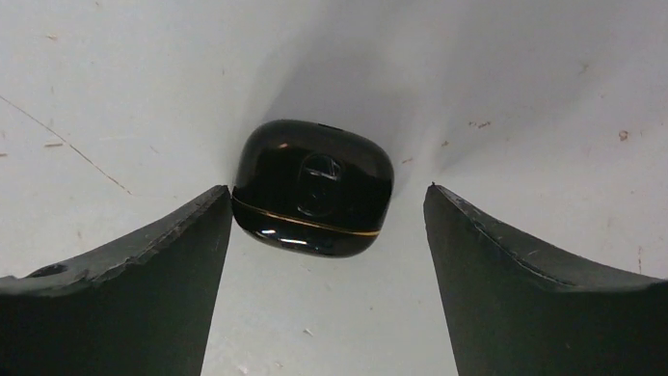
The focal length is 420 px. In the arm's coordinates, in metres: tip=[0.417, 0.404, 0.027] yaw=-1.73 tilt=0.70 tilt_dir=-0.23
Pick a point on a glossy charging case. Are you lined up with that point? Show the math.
Glossy charging case: at (312, 188)
Going straight down, the gripper lands at: (327, 194)
Offset right in the picture ≈ -0.005 m
Offset up in the picture ≈ 0.005 m
Picture right, in the arm's axes = (cos(yaw), sin(yaw)) = (cos(-1.73), sin(-1.73)) = (-0.159, -0.987)
Picture up, in the arm's axes = (-sin(yaw), cos(yaw)) = (0.987, -0.159)
Move = offset right * picture right + offset up * picture up = -0.005 * (-0.159, -0.987) + 0.005 * (0.987, -0.159) = (0.006, 0.004) m
New position = tip + move = (0.417, 0.404) + (0.006, 0.004) = (0.423, 0.408) m
Length of the move = sqrt(0.006^2 + 0.004^2) = 0.007 m
Lined up (within 0.02 m)? 0.007 < 0.02, so yes
